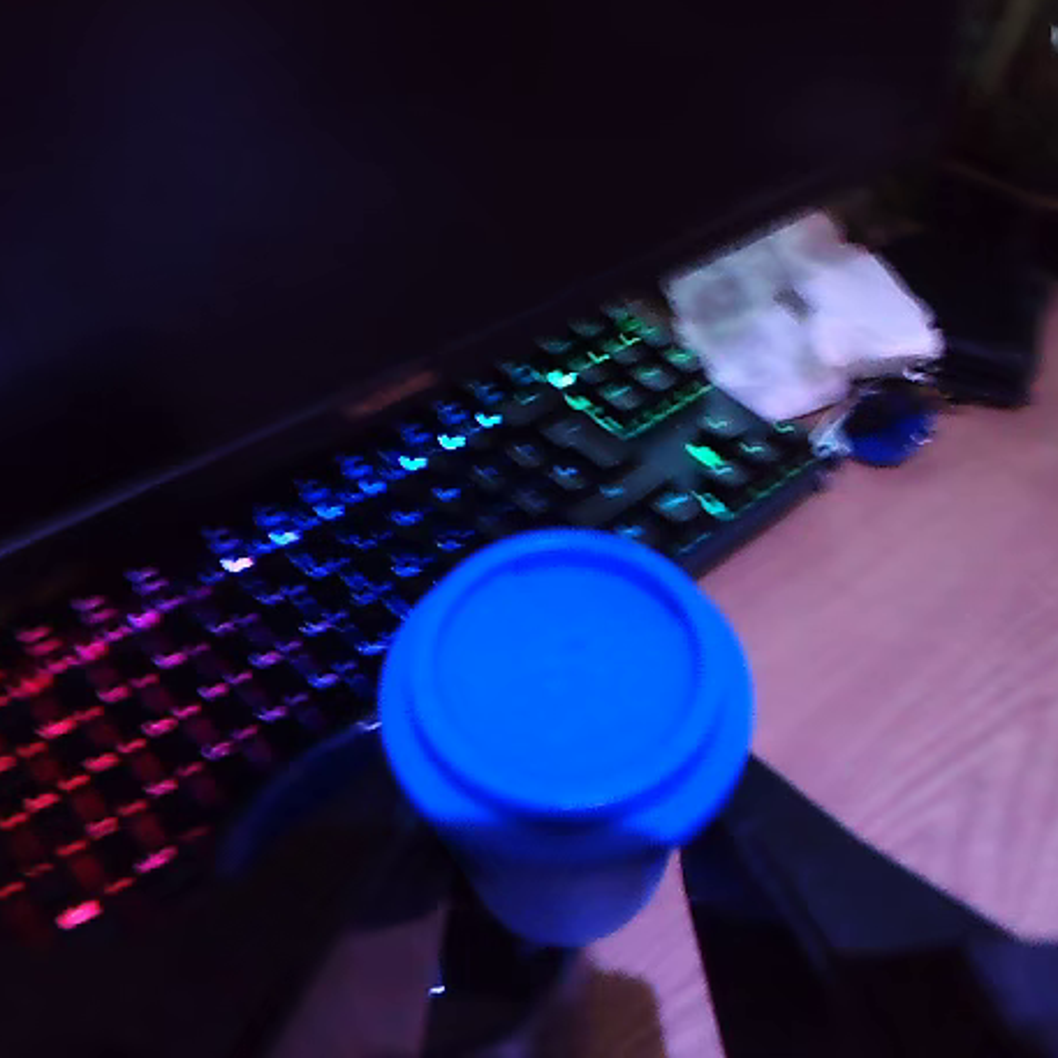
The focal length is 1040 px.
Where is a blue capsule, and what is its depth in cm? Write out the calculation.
Pixel: (563, 723)
Opposite edges: (435, 589), (687, 841)
Size in pixels = sqrt((687 - 435)**2 + (841 - 589)**2) = 356 px
True size ~ 3.4 cm
Depth = focal length * true size / size in pixels = 1040 * 3.4 / 356 = 9.9 cm
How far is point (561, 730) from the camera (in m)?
0.096
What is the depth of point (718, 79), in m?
0.329
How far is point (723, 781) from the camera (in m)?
0.095
